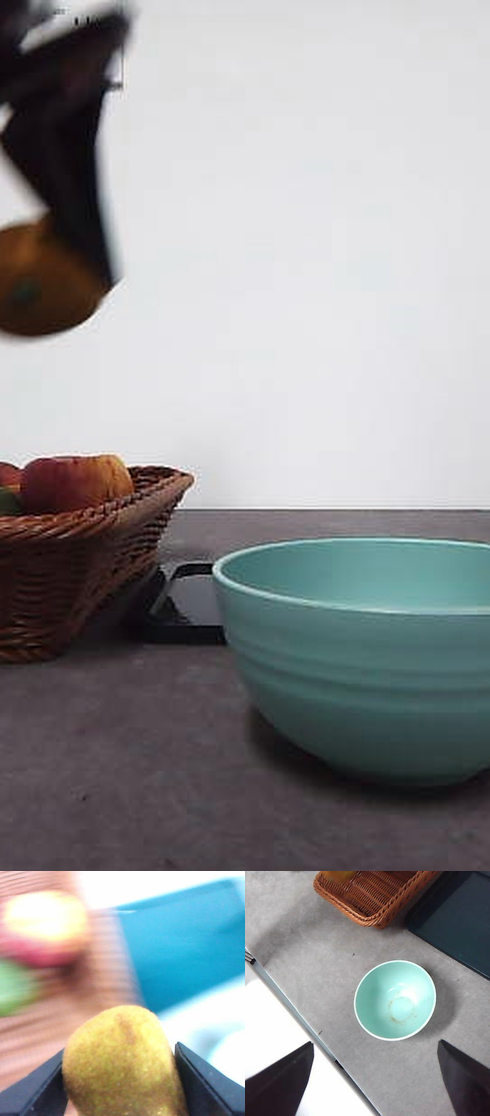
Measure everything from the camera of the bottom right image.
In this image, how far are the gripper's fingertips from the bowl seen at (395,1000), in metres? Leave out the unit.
0.259

